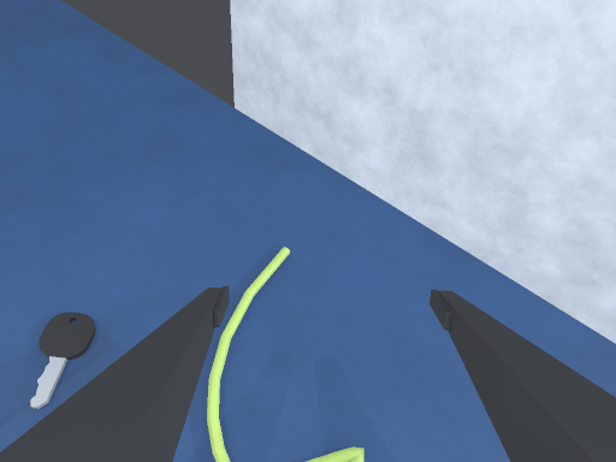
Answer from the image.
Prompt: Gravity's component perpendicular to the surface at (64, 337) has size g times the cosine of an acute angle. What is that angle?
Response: 0 deg.

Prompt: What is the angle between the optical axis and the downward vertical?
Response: 38 deg.

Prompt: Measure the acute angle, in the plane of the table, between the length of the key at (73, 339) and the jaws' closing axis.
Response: 85 deg.

